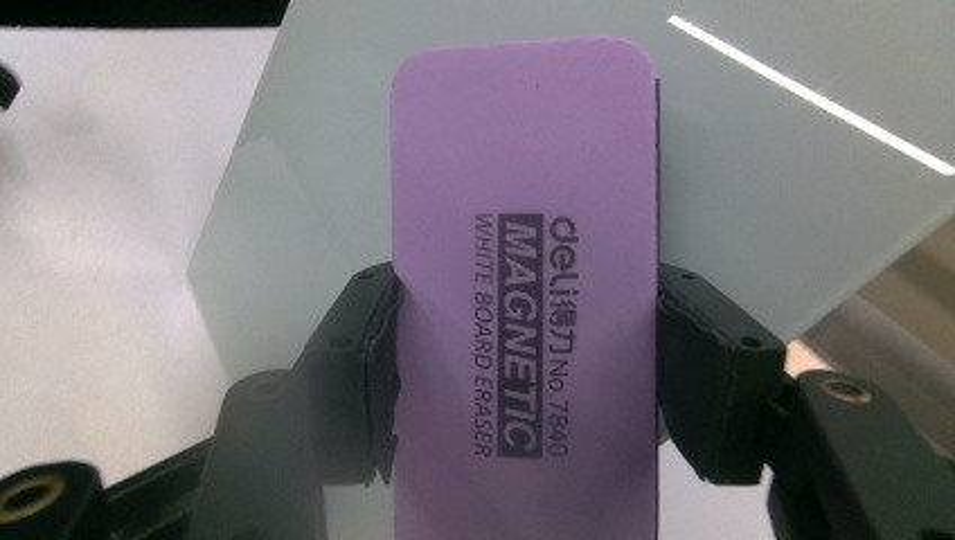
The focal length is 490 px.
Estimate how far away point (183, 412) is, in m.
0.226
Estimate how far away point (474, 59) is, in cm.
8.7
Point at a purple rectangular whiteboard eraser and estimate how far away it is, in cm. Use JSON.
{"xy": [525, 118], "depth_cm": 8.4}
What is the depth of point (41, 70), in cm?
35.3
